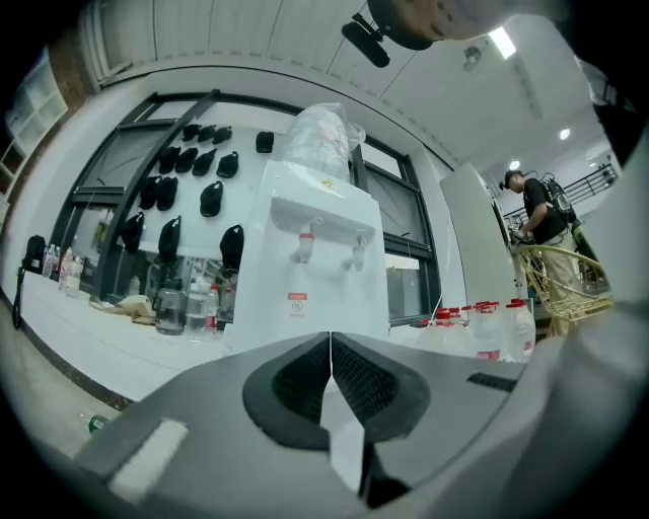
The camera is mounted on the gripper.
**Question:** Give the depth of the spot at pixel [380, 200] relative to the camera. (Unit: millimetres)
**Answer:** Close to 1328 mm.

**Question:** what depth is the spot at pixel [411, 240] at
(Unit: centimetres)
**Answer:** Looks like 131.2 cm.

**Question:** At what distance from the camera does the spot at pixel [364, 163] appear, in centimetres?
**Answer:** 135.4 cm.

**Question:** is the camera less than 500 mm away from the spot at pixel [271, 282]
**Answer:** yes

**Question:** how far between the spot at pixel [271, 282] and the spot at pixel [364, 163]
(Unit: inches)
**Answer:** I get 61.0 in.

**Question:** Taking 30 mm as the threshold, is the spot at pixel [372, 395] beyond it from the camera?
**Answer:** yes

